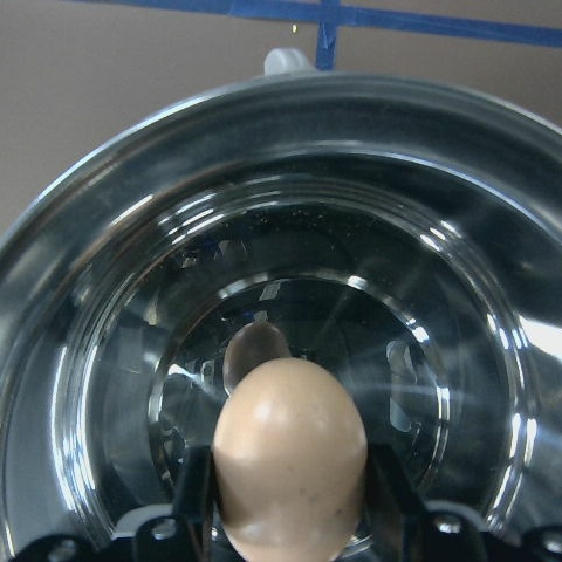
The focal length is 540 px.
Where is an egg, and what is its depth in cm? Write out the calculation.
Pixel: (290, 439)
Edge pixels: (213, 460), (365, 460)
Apparent size = 365 − 213 = 152 px
Physical size ≈ 4.5 cm
Depth = focal length × physical size ÷ apparent size = 540 × 4.5 ÷ 152 = 16.0 cm
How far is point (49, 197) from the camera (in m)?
0.149
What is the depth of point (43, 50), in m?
0.274
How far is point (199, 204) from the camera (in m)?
0.202
